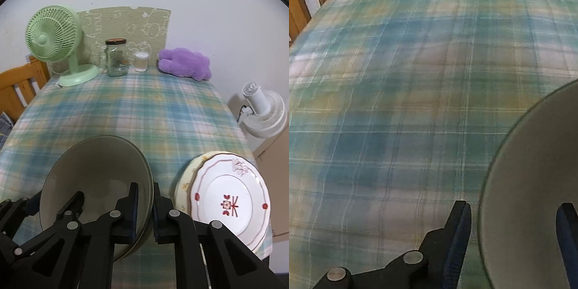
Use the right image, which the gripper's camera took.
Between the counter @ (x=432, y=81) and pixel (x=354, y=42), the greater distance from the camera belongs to pixel (x=354, y=42).
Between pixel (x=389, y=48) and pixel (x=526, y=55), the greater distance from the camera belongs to pixel (x=389, y=48).
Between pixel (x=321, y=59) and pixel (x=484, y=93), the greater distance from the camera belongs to pixel (x=321, y=59).
